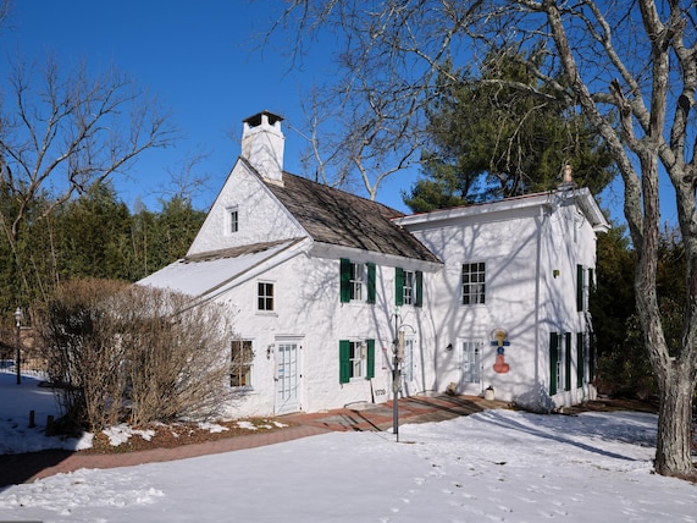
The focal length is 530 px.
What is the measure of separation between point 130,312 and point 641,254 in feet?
30.4

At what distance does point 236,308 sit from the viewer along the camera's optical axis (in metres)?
12.4

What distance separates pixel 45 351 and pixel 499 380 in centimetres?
1299

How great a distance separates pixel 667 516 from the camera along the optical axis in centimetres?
647

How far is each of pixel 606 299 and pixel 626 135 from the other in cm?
1344

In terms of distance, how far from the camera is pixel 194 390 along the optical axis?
10811mm

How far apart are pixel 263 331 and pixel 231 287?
4.88 ft

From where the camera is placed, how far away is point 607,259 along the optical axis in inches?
872

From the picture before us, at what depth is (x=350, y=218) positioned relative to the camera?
58.9ft

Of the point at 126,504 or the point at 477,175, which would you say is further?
the point at 477,175

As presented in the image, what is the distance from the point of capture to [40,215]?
84.9 feet

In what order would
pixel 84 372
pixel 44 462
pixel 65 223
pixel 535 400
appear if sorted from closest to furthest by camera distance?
pixel 44 462, pixel 84 372, pixel 535 400, pixel 65 223

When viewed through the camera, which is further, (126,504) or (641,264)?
(641,264)

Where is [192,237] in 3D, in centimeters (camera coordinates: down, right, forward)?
(-114, -749, 2535)

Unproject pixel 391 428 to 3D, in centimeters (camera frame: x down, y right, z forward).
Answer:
(391, 100, 1252)

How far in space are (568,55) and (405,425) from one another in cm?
856

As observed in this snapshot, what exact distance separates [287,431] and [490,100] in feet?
25.7

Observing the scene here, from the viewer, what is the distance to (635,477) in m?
8.88

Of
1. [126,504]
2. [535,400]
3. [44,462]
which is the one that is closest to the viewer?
[126,504]

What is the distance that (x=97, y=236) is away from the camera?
24983 millimetres

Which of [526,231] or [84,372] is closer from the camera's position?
[84,372]

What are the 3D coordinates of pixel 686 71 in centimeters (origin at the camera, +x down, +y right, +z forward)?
(-326, 580, 923)

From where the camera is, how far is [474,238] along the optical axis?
1821 centimetres
